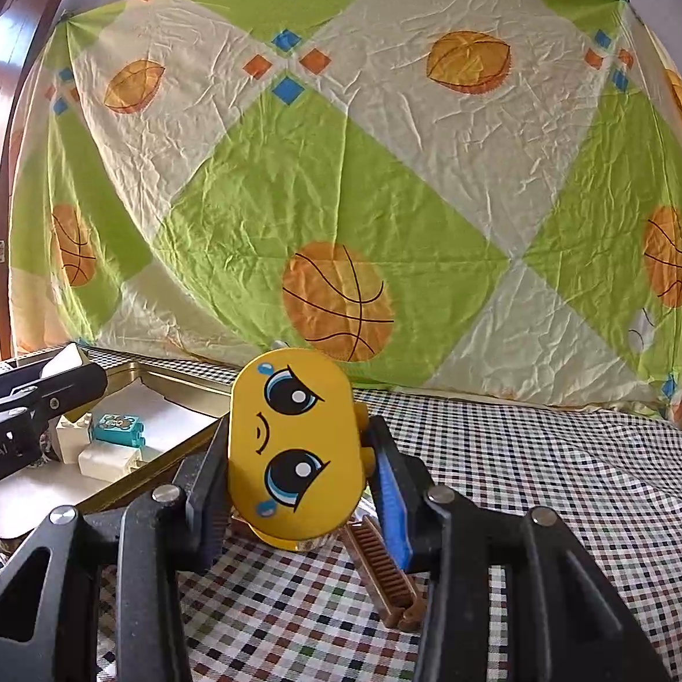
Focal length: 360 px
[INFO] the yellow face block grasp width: 0.037 metres
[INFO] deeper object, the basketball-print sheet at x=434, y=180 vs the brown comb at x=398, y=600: The basketball-print sheet
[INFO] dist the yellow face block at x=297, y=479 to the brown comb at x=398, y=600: 0.139 metres
